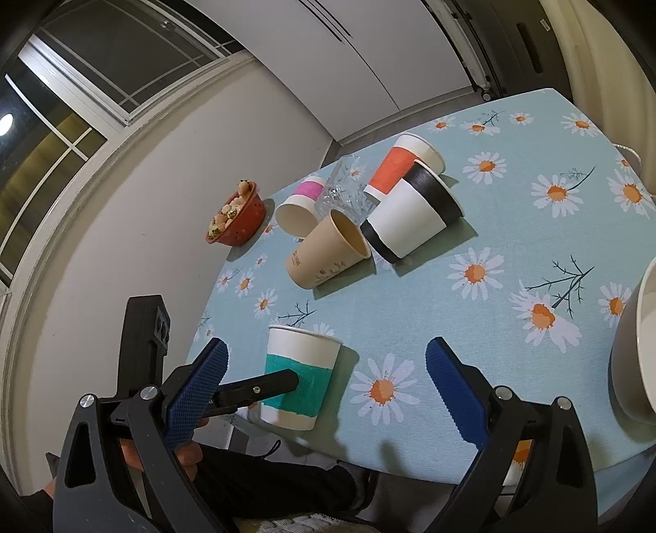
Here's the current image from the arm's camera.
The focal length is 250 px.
Question: Which one is more distant from the lens: the spot at (435, 217) or the spot at (354, 140)?
Answer: the spot at (354, 140)

Question: Does the spot at (391, 276) fall at a range of less than 4 inches from the camera? (Y/N)
Answer: N

Question: How far from the camera would you say the spot at (377, 406) is?
Answer: 7.6 inches

